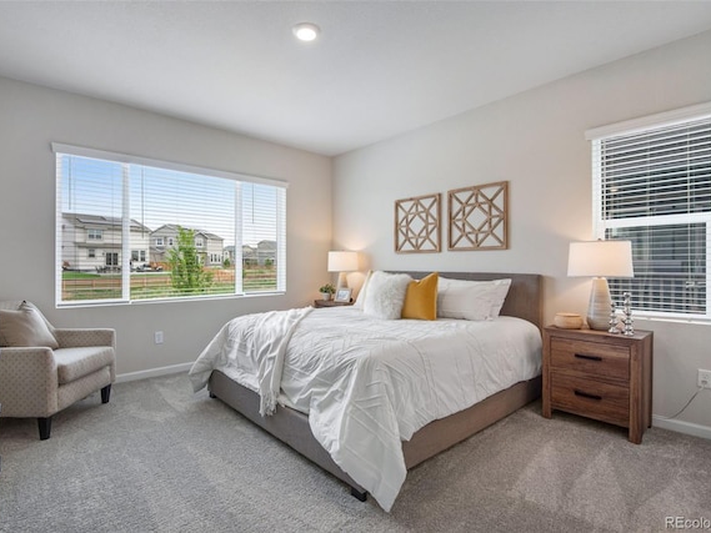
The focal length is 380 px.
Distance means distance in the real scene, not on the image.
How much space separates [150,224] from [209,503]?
287 centimetres

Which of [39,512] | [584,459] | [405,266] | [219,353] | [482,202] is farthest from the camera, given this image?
[405,266]

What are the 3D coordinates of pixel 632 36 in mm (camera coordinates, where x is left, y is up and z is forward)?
(-1839, 1525, 2594)

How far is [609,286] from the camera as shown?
9.81 feet

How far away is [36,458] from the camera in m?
2.17

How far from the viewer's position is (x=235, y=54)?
8.89 ft

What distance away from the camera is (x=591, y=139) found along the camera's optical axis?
9.87ft

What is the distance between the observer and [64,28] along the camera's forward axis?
238cm

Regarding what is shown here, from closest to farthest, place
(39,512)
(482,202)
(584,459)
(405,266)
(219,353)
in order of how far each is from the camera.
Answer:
1. (39,512)
2. (584,459)
3. (219,353)
4. (482,202)
5. (405,266)

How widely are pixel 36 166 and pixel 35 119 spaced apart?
0.39 metres

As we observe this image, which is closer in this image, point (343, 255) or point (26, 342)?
point (26, 342)

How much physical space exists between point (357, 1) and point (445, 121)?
79.1 inches

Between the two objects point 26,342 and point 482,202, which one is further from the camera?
point 482,202

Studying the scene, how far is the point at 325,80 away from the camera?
10.2 ft

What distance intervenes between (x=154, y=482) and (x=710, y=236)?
3.68 meters

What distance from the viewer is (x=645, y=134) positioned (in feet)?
9.37

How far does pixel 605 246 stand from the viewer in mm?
2603

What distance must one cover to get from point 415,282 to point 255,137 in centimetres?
264

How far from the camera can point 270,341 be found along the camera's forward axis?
99.5 inches

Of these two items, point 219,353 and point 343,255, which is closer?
point 219,353

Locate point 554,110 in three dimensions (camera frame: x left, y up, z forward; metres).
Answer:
(-1.64, 1.29, 3.22)

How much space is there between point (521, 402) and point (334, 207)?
3.38m

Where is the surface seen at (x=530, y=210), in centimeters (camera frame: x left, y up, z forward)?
(-152, 49, 338)
